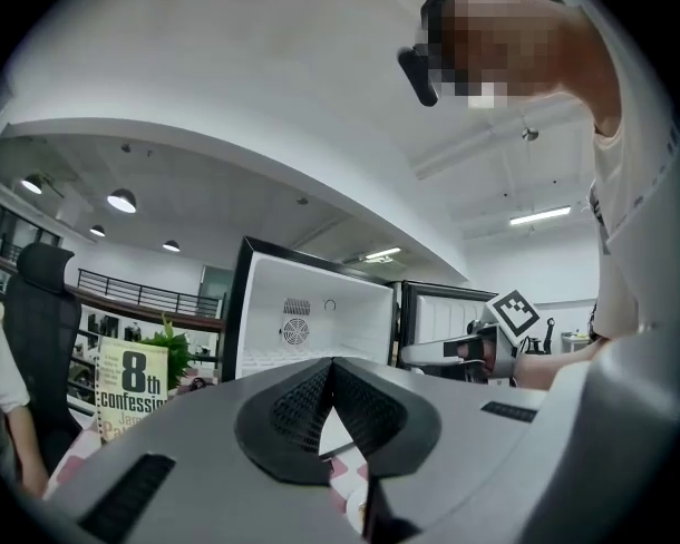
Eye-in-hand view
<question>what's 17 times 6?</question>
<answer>102</answer>
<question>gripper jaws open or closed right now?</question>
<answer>closed, tips touching</answer>
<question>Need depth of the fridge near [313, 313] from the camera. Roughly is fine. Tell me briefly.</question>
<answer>Around 2 feet.</answer>
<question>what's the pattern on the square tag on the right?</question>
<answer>black and white checkered blocks</answer>
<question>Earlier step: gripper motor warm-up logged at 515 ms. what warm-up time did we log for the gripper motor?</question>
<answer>The logged warm-up time was 515 ms.</answer>
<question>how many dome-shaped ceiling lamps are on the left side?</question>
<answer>There are four dome-shaped lamps.</answer>
